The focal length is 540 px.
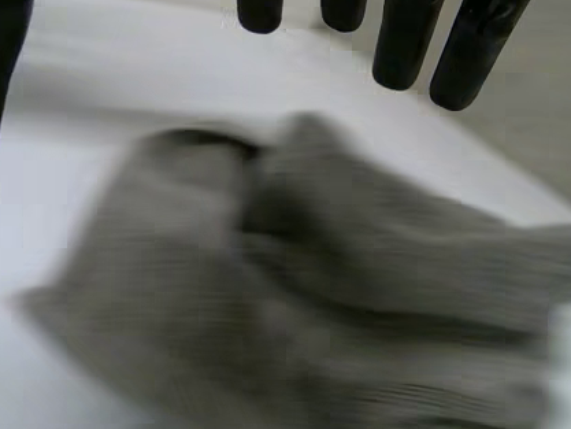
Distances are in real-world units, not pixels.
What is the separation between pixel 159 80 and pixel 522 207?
17.17 inches

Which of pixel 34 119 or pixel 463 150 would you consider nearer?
pixel 34 119

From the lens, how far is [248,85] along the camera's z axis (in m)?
0.635

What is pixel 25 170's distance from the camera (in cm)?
35.5

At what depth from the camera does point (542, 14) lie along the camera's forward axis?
0.716 meters

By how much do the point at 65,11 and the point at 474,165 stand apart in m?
0.536

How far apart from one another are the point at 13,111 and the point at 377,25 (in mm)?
645

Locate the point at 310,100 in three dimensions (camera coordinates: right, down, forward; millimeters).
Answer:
(29, -139, 667)

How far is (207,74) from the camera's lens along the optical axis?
0.614m

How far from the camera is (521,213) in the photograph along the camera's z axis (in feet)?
2.086

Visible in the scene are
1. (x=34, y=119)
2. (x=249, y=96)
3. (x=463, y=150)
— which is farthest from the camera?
(x=463, y=150)

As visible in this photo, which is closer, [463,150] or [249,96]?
[249,96]

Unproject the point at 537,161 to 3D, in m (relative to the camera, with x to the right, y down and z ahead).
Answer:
(0.328, -0.070, 0.736)

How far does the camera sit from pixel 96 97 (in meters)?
0.473

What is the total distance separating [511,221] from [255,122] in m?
0.298

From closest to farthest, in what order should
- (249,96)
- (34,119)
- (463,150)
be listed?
(34,119) → (249,96) → (463,150)

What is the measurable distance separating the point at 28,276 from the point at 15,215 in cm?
5.4

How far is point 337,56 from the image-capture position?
2.873 feet

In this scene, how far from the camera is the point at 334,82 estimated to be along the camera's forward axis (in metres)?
0.758

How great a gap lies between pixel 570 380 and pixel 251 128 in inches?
13.58

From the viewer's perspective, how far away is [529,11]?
72.8 cm

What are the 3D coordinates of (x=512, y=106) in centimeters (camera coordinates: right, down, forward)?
(30.4, -14.5, 75.4)
